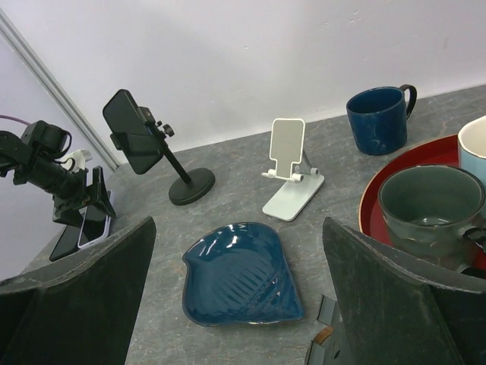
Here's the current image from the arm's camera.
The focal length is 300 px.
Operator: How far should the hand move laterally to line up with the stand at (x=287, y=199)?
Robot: Right 80 millimetres.
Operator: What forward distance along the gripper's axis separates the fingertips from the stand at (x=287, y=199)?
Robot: 221 millimetres.
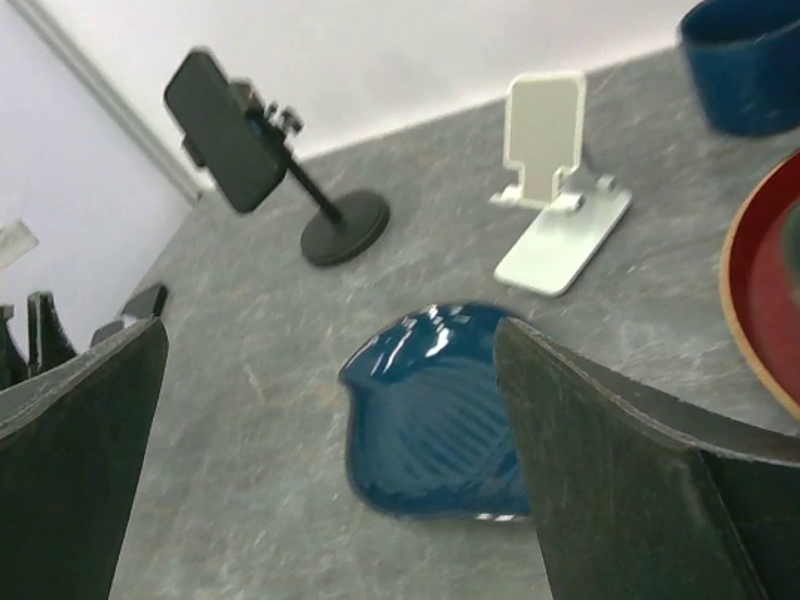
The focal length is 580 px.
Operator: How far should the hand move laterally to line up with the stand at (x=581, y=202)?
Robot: Right 177 millimetres.
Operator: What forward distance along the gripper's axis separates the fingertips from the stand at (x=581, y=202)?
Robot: 210 millimetres.
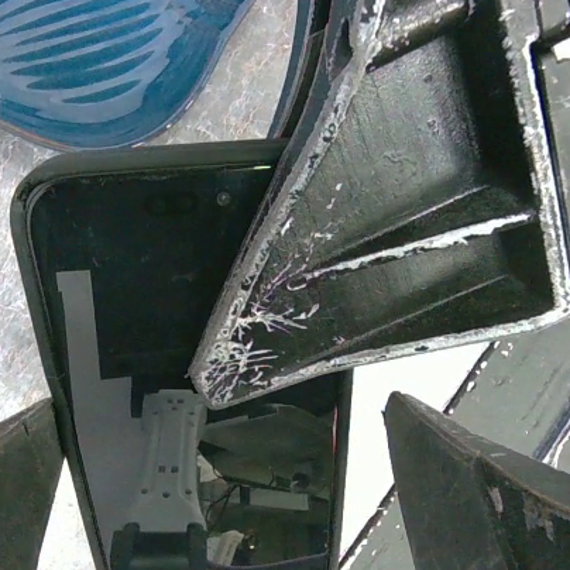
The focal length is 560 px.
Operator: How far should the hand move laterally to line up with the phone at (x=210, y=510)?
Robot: Left 4 millimetres.
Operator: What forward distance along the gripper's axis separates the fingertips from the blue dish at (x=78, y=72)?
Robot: 185 millimetres.
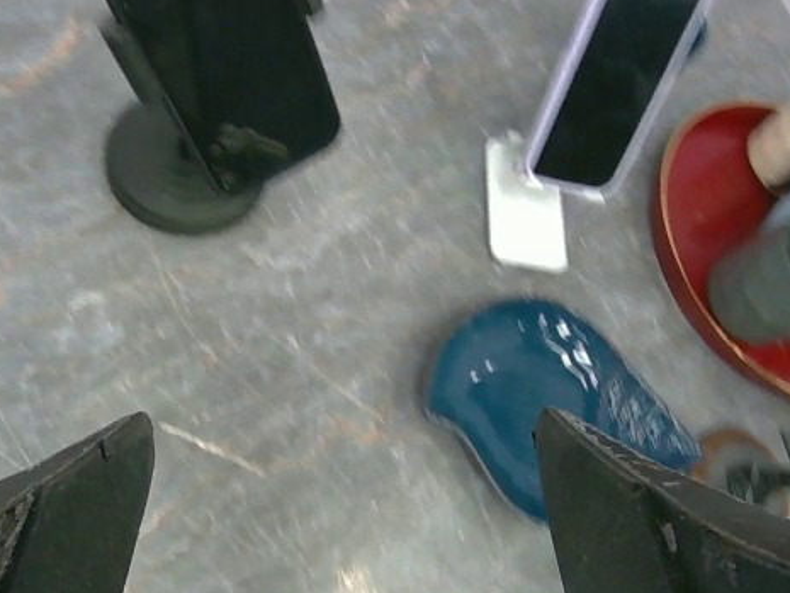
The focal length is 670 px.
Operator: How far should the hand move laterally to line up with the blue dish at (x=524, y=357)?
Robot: Right 127 millimetres.
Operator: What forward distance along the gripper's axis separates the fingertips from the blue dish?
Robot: 217 millimetres.
